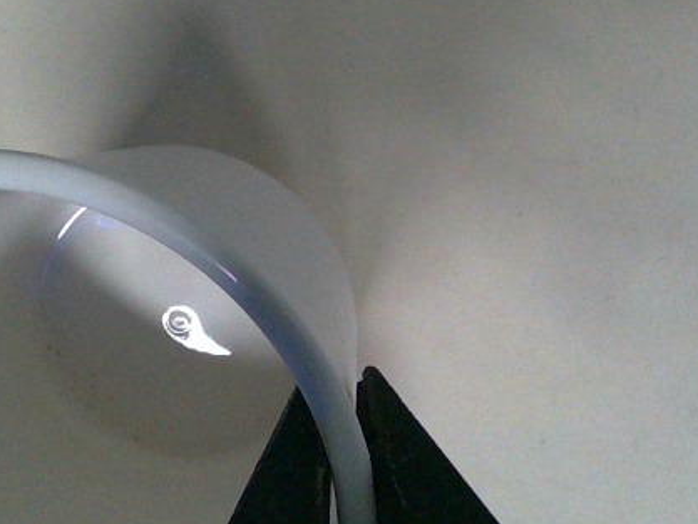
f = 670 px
Is there a mug in view?
Yes.
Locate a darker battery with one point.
Darker battery not visible.
